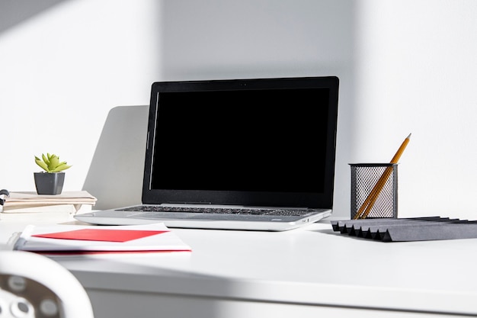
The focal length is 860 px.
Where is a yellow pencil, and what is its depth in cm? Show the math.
Position in the image: (380, 184)
Opposite edges: (359, 218), (410, 133)
Size in the image = √((410 − 359)² + (218 − 133)²) = 99 px
Physical size ≈ 16.8 cm
Distance = focal length × physical size / size in the image = 860 × 16.8 / 99 = 145.9 cm
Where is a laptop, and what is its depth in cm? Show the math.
Position in the image: (237, 154)
Opposite edges: (75, 216), (335, 129)
Size in the image = √((335 − 75)² + (216 − 129)²) = 274 px
Physical size ≈ 51.5 cm
Distance = focal length × physical size / size in the image = 860 × 51.5 / 274 = 161.6 cm
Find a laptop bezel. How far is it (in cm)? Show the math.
Position in the image: (244, 195)
Opposite edges: (145, 157), (334, 137)
Size in the image = √((334 − 145)² + (157 − 137)²) = 190 px
Physical size ≈ 35.6 cm
Distance = focal length × physical size / size in the image = 860 × 35.6 / 190 = 161.1 cm
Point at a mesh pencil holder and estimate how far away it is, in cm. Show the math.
Position in the image: (374, 191)
Opposite edges: (374, 163), (374, 217)
Size in the image = 217 − 163 = 54 px
Physical size ≈ 9.3 cm
Distance = focal length × physical size / size in the image = 860 × 9.3 / 54 = 148.1 cm
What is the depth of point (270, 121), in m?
1.608
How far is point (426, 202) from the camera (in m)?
1.628
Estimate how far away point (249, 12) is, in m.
1.717
